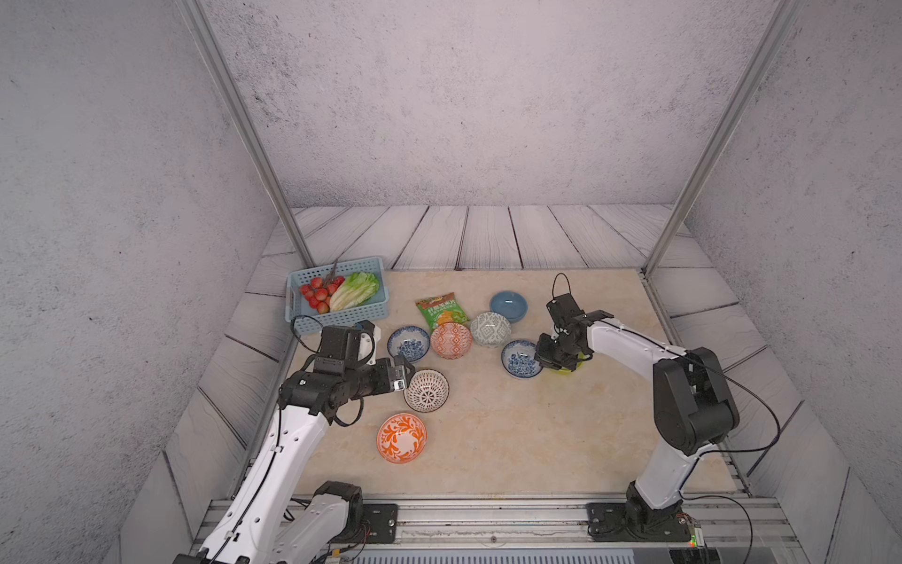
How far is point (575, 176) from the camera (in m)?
1.01
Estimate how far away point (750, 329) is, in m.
0.84
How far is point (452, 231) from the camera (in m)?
1.15
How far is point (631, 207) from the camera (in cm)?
108.8
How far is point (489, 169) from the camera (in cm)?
99.3
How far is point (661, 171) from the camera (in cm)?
99.7
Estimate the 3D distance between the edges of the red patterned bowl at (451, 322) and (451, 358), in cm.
10.4
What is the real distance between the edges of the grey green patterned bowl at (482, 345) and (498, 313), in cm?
10.6
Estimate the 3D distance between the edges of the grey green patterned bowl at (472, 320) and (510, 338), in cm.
12.1
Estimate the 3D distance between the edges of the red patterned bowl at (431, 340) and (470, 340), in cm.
11.5
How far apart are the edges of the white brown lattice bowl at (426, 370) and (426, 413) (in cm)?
10.9
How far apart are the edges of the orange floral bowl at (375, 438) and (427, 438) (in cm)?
12.1
